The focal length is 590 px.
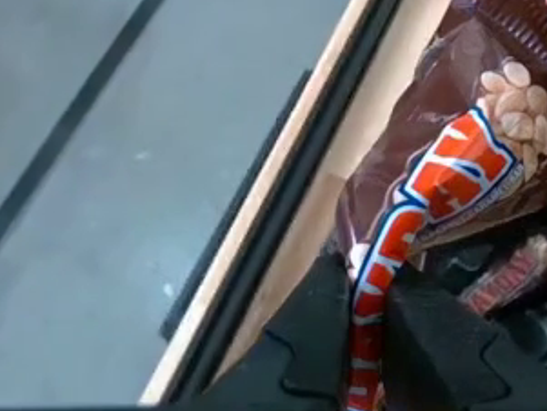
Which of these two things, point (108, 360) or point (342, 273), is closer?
point (342, 273)

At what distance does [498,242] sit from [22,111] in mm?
1698

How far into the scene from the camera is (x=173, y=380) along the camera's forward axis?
397 millimetres

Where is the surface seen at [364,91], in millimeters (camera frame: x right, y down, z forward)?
(71, -89, 454)

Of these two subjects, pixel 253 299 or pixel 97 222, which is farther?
pixel 97 222

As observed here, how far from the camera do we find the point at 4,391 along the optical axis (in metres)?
1.426

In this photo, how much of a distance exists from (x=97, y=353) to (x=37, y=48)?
3.347 ft

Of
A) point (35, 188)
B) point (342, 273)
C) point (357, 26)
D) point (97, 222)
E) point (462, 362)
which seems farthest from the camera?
point (35, 188)

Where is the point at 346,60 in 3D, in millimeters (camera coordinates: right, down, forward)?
(57, -113, 452)

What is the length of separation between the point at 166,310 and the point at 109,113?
2.013ft

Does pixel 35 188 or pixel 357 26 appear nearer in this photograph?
pixel 357 26

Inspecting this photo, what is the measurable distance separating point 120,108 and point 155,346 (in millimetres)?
682

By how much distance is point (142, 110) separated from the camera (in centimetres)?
163.4

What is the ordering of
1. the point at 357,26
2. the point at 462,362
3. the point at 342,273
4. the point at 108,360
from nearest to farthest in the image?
the point at 462,362, the point at 342,273, the point at 357,26, the point at 108,360

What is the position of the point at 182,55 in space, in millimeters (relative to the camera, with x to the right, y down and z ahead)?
(-254, -424, 1665)

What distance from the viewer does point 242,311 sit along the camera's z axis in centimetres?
41.1

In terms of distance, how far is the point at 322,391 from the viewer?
0.064 meters

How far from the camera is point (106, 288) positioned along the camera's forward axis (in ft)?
4.745

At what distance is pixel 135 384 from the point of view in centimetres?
132.5

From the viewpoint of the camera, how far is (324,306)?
0.277 feet

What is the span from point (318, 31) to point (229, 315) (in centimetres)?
127.3

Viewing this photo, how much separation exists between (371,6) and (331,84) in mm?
79

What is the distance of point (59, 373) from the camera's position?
1.397m
